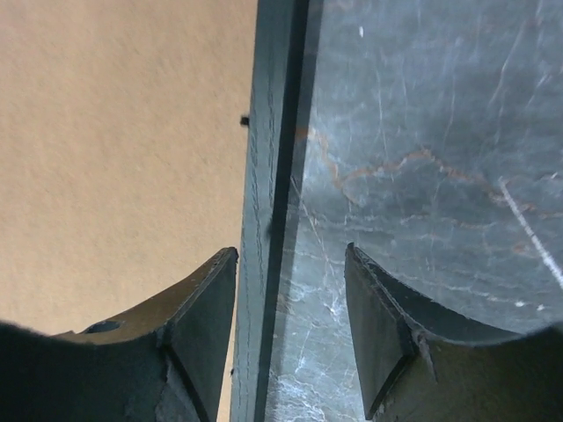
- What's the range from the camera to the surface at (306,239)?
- 17.6 centimeters
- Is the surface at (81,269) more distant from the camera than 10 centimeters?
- yep
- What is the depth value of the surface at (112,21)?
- 17.7 centimeters
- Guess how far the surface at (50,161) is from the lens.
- 21.6 centimeters
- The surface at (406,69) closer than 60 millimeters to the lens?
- nope
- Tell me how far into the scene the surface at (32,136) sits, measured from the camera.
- 21.7 centimeters
